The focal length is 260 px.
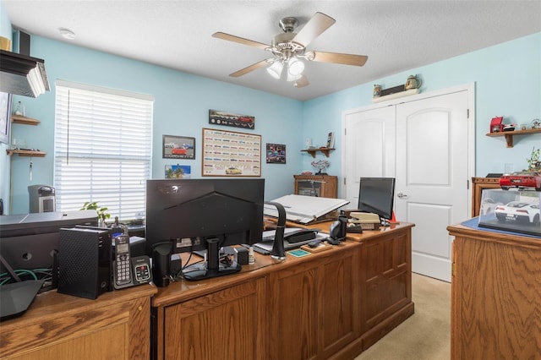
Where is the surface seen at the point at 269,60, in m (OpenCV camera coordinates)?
(-0.01, -1.10, 2.38)

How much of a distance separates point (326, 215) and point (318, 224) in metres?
0.17

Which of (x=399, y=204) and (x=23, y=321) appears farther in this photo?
(x=399, y=204)

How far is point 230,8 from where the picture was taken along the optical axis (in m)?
2.17

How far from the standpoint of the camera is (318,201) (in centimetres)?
271

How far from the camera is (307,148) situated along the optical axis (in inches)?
190

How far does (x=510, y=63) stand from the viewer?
8.93ft

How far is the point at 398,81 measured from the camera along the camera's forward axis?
3631mm

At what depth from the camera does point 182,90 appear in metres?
3.61

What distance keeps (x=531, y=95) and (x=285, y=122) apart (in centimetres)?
321

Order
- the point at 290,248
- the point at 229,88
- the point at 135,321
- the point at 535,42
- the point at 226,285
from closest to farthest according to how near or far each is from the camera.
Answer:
the point at 135,321, the point at 226,285, the point at 290,248, the point at 535,42, the point at 229,88

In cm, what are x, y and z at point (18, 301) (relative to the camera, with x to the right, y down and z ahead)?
(-84, 41, 87)

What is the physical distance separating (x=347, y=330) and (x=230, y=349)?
96 cm

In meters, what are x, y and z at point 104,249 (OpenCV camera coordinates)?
(-0.64, 0.27, 0.99)

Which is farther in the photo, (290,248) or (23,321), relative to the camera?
(290,248)

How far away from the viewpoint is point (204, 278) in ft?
4.03

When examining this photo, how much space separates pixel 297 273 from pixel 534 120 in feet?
9.31

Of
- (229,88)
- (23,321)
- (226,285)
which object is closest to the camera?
(23,321)

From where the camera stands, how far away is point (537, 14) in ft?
7.38

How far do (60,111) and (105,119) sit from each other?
413 millimetres

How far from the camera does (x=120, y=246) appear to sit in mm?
1054

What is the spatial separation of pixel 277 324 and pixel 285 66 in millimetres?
2922

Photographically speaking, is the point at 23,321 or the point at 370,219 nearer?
the point at 23,321
